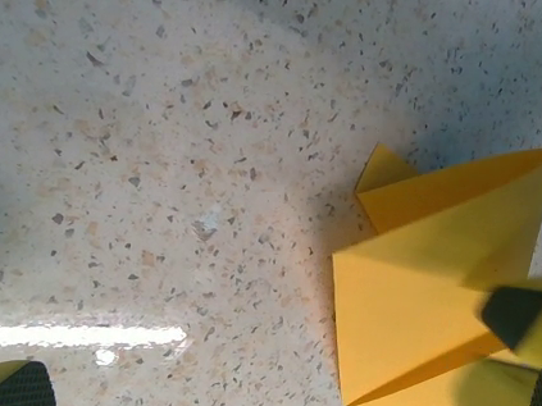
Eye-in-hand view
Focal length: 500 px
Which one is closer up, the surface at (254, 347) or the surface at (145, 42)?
the surface at (145, 42)

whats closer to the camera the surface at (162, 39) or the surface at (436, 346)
the surface at (162, 39)

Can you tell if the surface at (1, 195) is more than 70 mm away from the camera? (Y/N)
Y

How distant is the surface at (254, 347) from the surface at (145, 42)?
104 mm

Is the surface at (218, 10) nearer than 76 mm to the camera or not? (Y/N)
N

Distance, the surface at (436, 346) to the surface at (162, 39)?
157 mm

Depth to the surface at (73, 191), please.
118 mm

